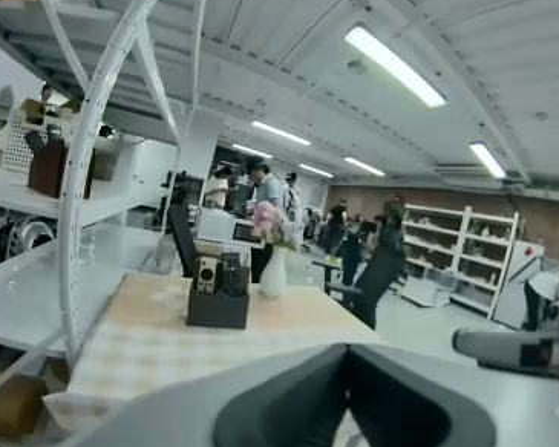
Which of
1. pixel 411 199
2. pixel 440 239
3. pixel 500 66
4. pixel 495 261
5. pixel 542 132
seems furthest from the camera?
pixel 411 199

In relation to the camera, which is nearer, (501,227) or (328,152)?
(501,227)

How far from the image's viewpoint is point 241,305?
634 mm

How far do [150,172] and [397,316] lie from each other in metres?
5.494

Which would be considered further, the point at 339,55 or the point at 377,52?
the point at 339,55

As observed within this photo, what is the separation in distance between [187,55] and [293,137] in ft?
10.768

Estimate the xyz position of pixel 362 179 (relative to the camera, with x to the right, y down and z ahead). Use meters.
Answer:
(1.996, -1.100, 5.377)

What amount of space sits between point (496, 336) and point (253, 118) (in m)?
5.235

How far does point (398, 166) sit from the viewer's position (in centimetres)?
473.0

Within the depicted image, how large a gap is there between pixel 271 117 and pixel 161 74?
3.448 m

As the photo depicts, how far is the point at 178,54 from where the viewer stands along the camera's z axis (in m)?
1.260

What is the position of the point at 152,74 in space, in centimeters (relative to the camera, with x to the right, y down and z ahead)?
(-42.5, -46.7, 66.0)

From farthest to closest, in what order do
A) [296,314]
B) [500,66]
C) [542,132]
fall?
[542,132]
[500,66]
[296,314]

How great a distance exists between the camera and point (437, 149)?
11.599 ft

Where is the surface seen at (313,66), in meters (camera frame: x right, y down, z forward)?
(0.340, -2.009, 2.635)

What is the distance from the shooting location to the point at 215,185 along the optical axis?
3.815 metres

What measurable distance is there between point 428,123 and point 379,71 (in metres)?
1.275

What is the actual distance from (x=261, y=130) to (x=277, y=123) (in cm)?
50.6

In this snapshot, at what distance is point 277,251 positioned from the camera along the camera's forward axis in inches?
35.69

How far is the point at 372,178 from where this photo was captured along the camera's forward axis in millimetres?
5249

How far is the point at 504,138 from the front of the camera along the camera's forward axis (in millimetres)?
1981

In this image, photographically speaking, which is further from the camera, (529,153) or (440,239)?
(440,239)

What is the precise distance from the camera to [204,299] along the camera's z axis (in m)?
0.610
